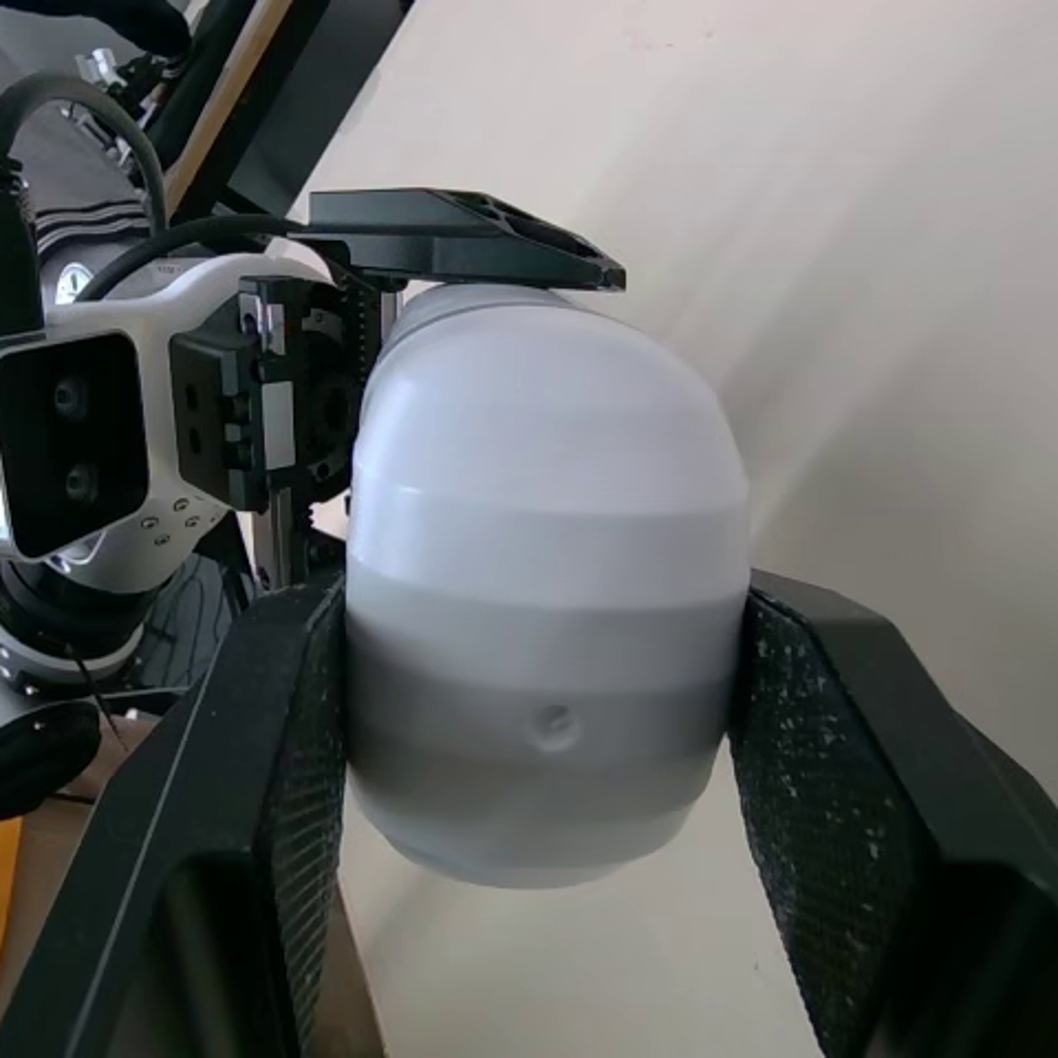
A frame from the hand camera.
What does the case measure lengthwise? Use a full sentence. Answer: Physically, the case is about 61 mm in length.
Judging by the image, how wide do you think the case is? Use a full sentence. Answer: The real width of the case is roughly 39 mm.
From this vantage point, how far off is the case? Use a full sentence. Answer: Relative to the camera, the case sits at a depth of 78 mm.
